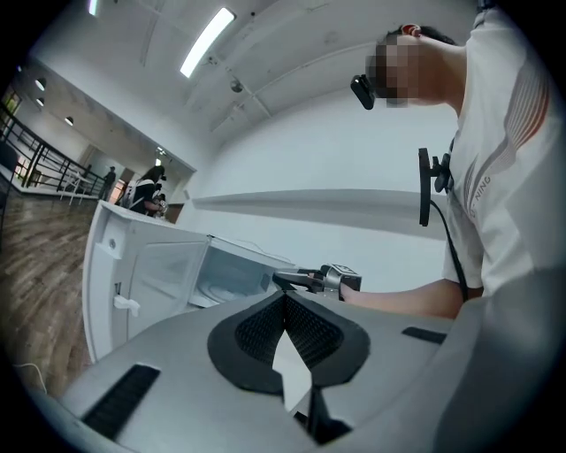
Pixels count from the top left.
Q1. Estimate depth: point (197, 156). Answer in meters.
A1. Looks like 2.43 m.

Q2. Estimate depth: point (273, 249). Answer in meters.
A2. Looks like 1.01 m.

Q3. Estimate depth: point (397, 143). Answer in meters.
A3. Looks like 0.59 m.

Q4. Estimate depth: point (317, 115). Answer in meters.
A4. Looks like 1.15 m.

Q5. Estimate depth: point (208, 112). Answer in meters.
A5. Looks like 2.14 m.

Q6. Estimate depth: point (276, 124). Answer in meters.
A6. Looks like 1.57 m.

